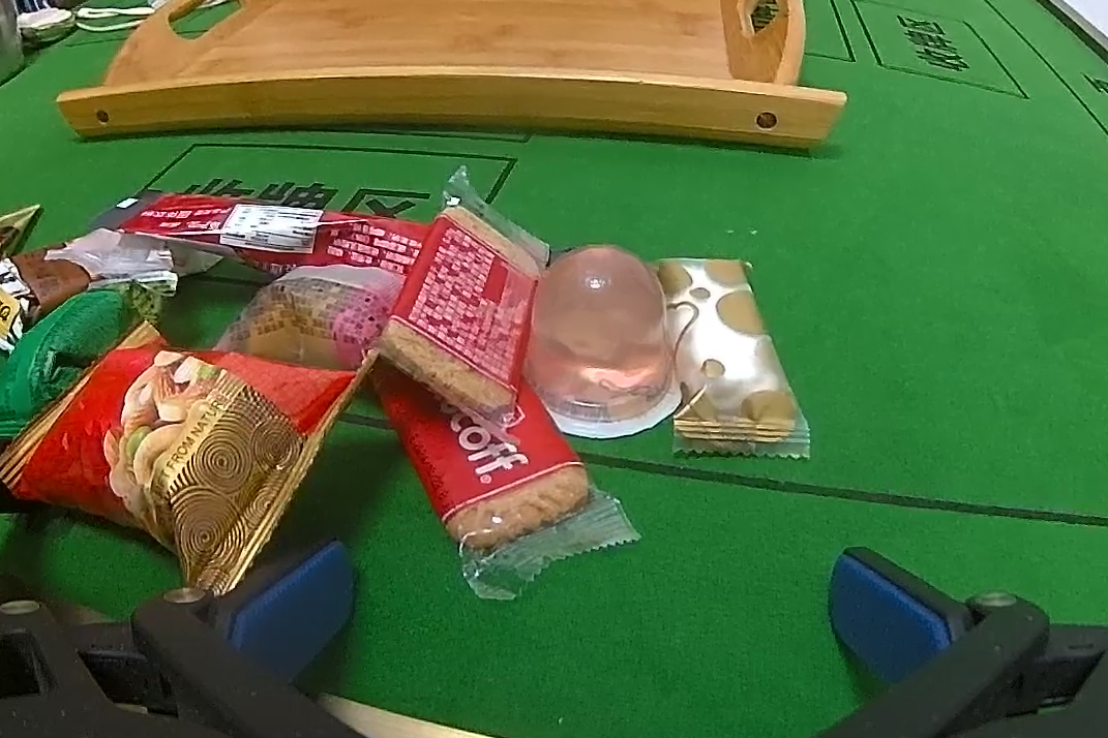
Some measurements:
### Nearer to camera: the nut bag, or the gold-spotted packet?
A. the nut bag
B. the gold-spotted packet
A

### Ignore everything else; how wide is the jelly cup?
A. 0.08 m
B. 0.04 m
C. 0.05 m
B

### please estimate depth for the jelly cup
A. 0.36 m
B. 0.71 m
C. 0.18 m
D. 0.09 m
C

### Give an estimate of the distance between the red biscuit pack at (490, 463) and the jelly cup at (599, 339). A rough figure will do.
0.04 m.

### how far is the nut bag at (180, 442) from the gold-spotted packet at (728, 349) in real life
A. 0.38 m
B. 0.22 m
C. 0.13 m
C

